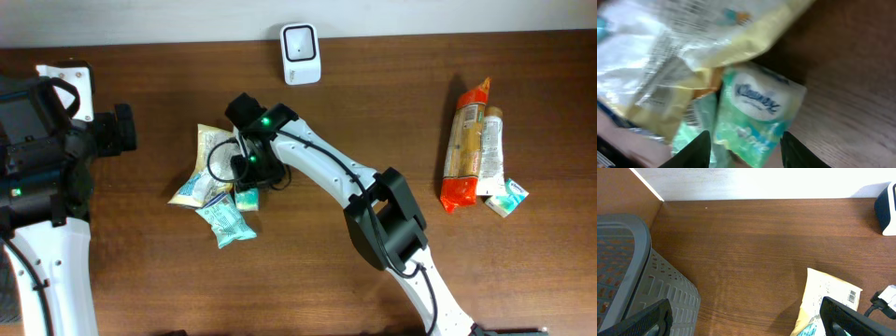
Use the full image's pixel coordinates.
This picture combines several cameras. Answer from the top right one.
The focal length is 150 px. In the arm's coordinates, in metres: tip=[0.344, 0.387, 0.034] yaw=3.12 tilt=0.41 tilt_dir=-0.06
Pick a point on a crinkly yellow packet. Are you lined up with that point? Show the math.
Crinkly yellow packet: pixel (751, 46)
Where the gripper would land: (751, 128)
Gap right in the image ≈ -0.002 m
Gap up in the image ≈ 0.055 m
Image right, in the arm's axes = (cos(yaw), sin(yaw)) = (cos(3.12), sin(3.12)) = (-1.000, 0.022)
Image up, in the arm's axes = (-sin(yaw), cos(yaw)) = (-0.022, -1.000)
Move = gap right · image right + gap up · image up = -0.002 · (-1.000, 0.022) + 0.055 · (-0.022, -1.000) = (0.001, -0.055) m
Target = tip + move = (0.344, 0.387) + (0.001, -0.055) = (0.345, 0.332) m
Length of the move = √(0.001² + (-0.055)²) = 0.055 m
Lined up (within 0.02 m)? 0.055 ≥ 0.02, so no
